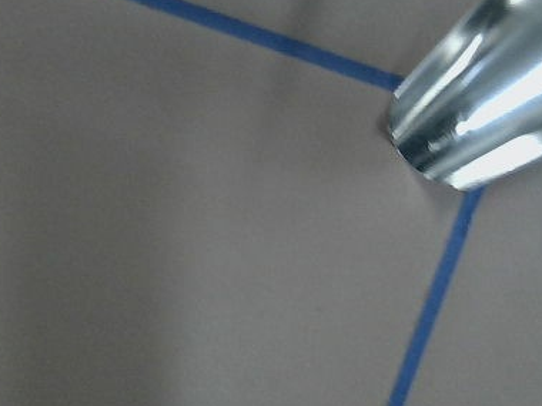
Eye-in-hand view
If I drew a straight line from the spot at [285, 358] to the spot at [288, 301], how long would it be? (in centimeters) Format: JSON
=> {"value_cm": 3.4}
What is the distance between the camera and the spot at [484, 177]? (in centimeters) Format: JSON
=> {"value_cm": 36.0}
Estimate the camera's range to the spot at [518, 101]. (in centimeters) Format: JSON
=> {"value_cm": 35.4}
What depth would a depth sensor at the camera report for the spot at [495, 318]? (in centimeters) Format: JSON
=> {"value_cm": 39.2}
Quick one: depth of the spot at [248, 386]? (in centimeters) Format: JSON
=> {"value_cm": 38.8}
